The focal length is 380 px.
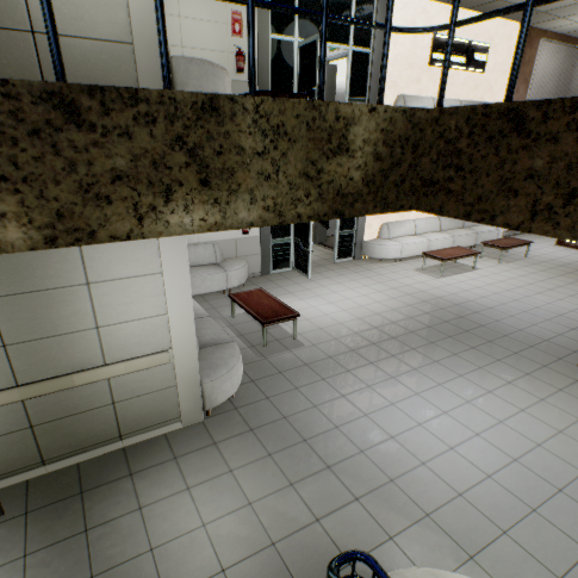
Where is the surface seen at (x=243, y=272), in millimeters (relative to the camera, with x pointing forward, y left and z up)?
(9534, 1140, 379)

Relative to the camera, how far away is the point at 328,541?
11.2 feet

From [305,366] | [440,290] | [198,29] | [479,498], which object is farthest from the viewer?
[440,290]

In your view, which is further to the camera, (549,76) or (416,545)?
(549,76)

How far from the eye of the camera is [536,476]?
166 inches

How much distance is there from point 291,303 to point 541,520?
6.05 m

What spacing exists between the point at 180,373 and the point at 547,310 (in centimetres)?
829

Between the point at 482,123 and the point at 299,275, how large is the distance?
381 inches

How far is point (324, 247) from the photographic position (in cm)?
1377

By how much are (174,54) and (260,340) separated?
604 centimetres

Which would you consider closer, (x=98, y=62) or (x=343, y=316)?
(x=98, y=62)

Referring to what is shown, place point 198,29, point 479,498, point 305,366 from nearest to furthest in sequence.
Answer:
point 479,498 < point 305,366 < point 198,29

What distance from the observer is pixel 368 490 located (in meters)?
3.97

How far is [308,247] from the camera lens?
1029cm

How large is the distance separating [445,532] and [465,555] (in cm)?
25

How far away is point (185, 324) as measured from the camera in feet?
14.5

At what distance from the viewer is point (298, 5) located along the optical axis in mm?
9125

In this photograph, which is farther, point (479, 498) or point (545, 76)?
point (545, 76)

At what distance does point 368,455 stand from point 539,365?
393 cm

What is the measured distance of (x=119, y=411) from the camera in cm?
434

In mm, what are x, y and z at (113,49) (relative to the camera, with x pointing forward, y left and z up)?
(3360, 1482, 2000)

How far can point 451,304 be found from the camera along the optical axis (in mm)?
8956

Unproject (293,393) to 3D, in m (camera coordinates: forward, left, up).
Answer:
(5.57, -0.06, -1.58)
